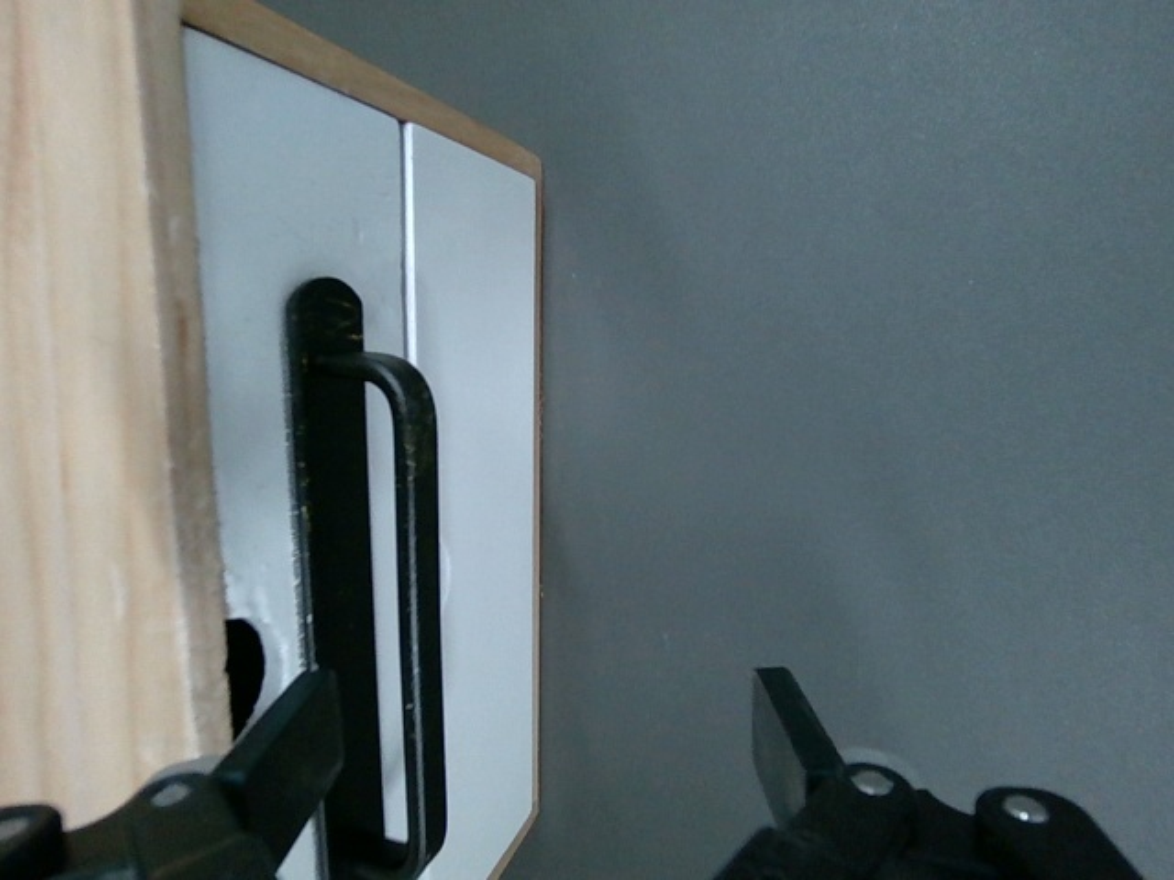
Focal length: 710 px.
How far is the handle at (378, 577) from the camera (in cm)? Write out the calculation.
Real size ≈ 3.8 cm
Edges: (303, 581), (437, 574)
Size in pixels = √((437 - 303)² + (581 - 574)²) = 134 px
Depth = focal length × real size / size in pixels = 710 × 3.8 / 134 = 20.1 cm
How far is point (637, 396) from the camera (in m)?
0.340
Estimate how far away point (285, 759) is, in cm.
12.5
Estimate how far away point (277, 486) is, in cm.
19.1
